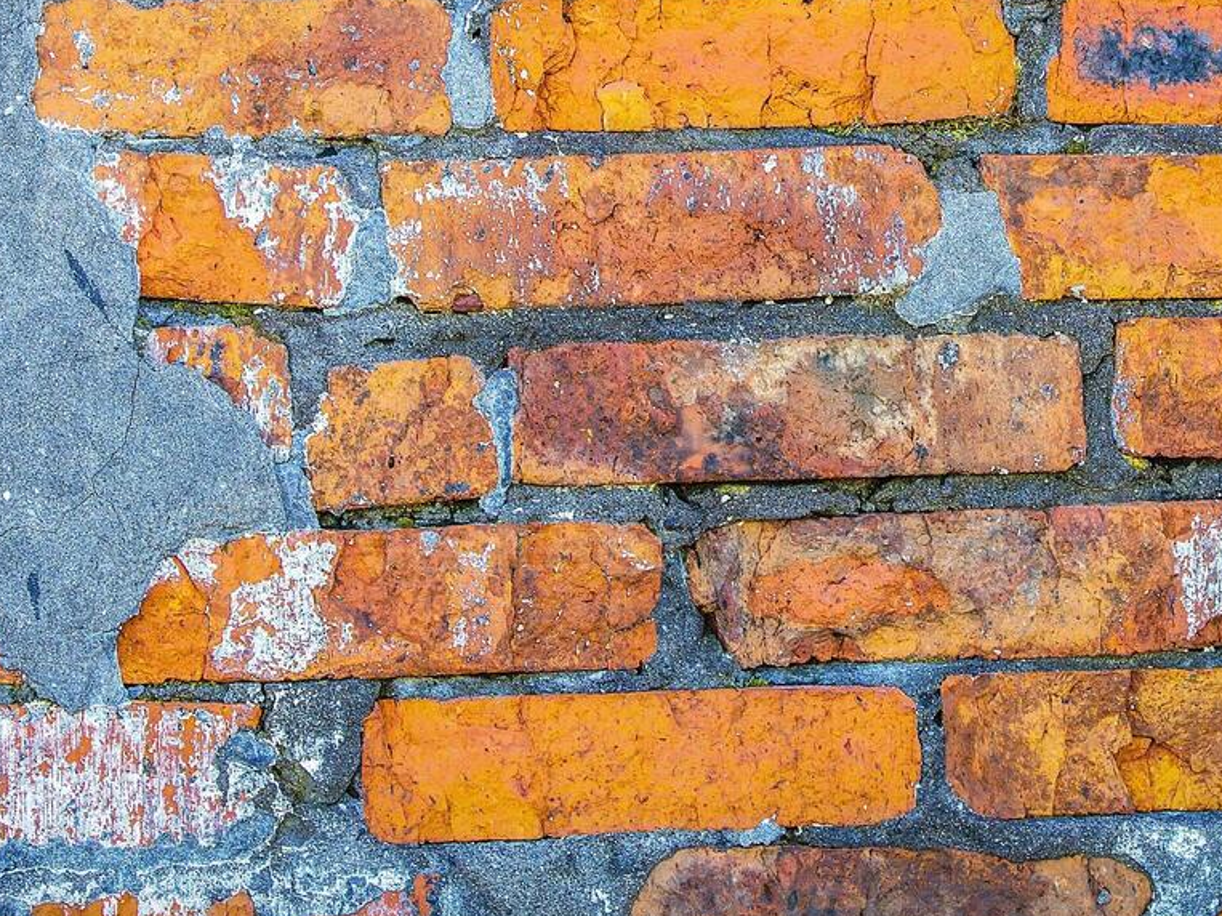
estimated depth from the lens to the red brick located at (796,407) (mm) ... 833
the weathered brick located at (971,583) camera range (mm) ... 838
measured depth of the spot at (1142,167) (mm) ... 836
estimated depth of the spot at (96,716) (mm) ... 826
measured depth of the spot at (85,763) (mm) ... 827
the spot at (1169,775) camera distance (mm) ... 846
